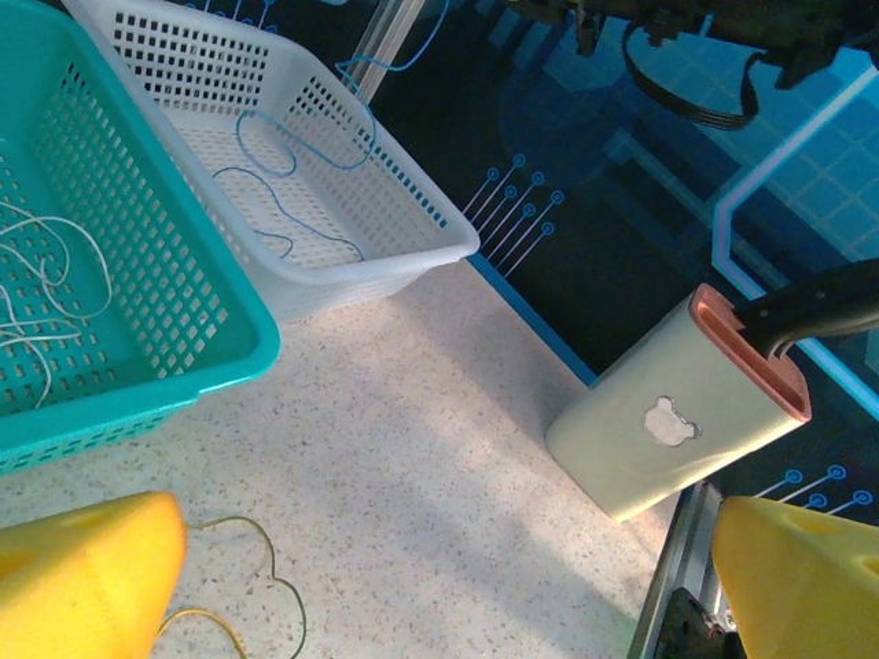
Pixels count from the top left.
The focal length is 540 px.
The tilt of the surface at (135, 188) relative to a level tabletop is 77 deg.
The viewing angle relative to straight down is 56 deg.
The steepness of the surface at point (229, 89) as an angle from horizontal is 77 deg.
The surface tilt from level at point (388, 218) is 74 deg.
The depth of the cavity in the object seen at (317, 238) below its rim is 99 millimeters.
